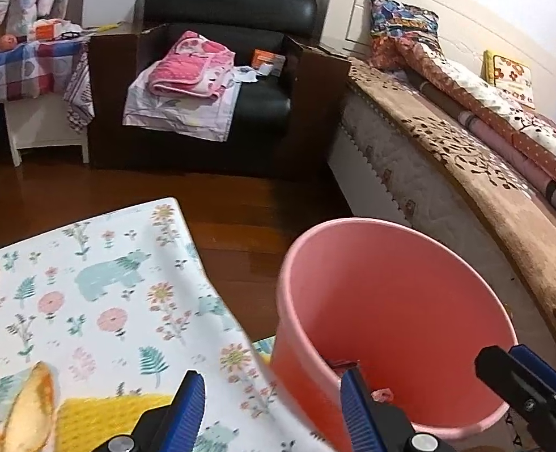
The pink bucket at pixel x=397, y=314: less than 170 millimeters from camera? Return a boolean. False
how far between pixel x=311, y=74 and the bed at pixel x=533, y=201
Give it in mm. The distance of pixel x=311, y=74 from the bed at pixel x=533, y=201 is about 815 millimeters.
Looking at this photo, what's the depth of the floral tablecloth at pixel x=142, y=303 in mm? From the viewpoint of this photo, the floral tablecloth at pixel x=142, y=303 is 250 millimeters away.
